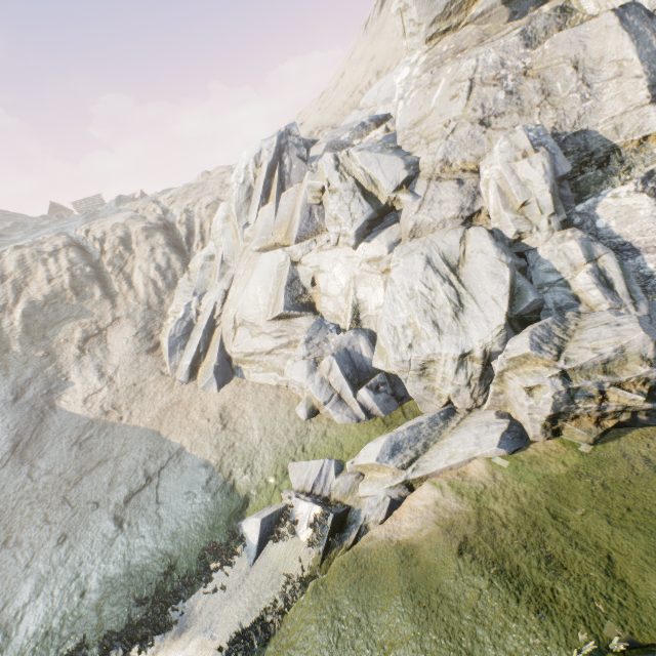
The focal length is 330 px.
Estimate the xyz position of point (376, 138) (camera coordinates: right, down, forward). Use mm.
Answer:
(2625, -10198, 17688)

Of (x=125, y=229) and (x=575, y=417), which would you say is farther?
(x=125, y=229)

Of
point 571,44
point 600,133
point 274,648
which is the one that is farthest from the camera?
point 571,44

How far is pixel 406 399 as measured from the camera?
12398 mm

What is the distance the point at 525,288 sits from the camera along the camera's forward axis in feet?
33.9

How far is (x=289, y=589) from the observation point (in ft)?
26.5

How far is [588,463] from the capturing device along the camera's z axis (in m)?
7.52

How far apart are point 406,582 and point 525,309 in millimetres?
8163

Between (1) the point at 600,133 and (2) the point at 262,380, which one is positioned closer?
(1) the point at 600,133

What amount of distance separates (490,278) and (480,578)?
8.23 metres

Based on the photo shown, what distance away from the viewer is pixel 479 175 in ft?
43.6

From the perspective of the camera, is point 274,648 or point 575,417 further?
point 575,417

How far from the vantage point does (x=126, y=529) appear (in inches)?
456

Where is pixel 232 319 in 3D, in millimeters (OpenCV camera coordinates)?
(-5305, -482, 18156)

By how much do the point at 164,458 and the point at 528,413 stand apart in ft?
44.8

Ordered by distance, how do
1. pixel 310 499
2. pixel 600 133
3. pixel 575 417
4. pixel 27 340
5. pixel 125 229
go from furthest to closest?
pixel 125 229 → pixel 27 340 → pixel 600 133 → pixel 310 499 → pixel 575 417

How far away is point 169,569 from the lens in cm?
976

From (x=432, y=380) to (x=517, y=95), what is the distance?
1214cm

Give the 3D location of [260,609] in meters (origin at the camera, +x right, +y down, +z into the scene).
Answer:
(-1.66, 6.98, 8.13)

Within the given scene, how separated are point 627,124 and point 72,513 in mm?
24537

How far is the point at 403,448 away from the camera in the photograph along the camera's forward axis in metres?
9.88

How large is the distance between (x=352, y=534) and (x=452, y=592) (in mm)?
3115

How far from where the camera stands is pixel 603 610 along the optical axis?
4.91m
